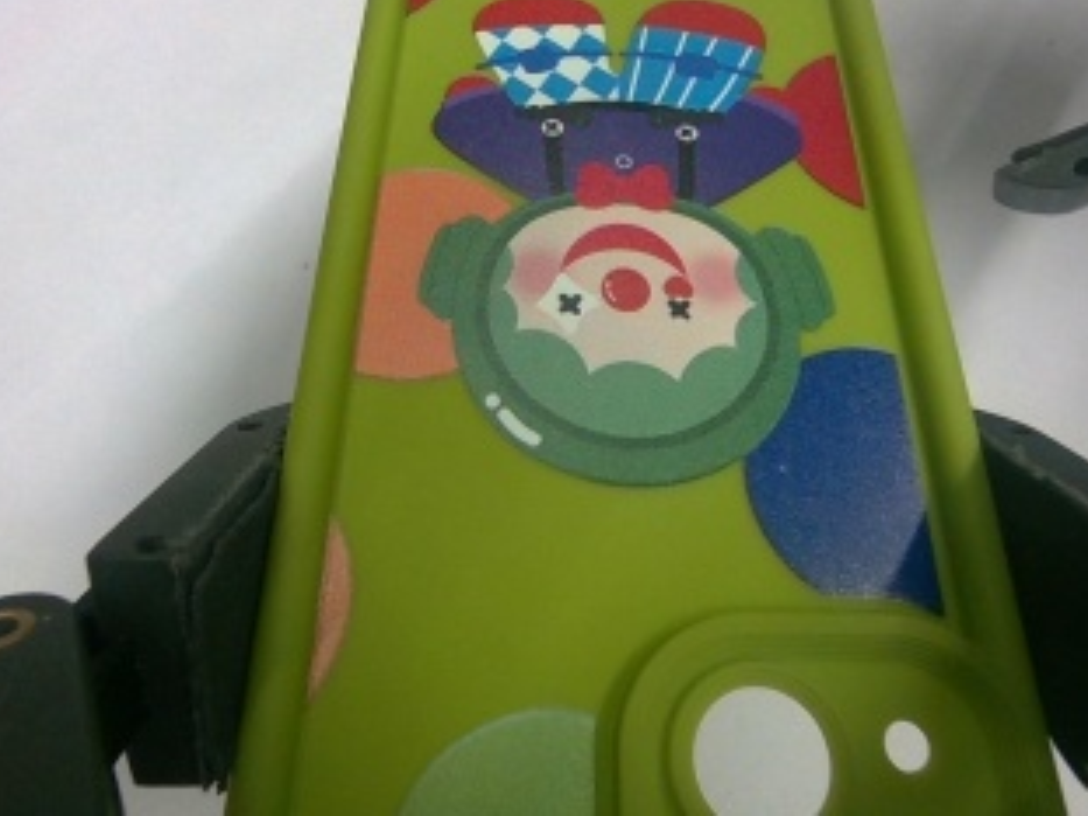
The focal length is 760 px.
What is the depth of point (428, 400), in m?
0.077
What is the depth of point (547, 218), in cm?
8.5
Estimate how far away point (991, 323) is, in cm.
18.5
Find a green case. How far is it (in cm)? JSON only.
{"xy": [638, 590], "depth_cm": 6.9}
